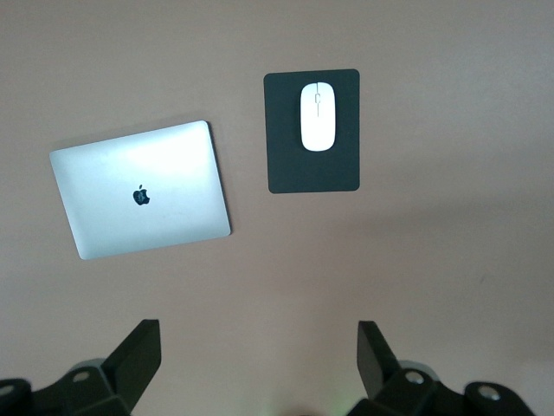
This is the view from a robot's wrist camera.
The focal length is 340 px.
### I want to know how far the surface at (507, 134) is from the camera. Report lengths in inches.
23 inches

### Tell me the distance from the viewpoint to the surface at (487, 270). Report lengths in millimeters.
625 millimeters

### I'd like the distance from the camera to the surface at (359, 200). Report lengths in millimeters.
612 millimeters

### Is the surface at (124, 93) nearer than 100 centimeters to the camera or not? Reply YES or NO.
YES

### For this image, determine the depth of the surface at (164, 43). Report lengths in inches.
23 inches

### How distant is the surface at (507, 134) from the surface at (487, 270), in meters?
0.25 meters

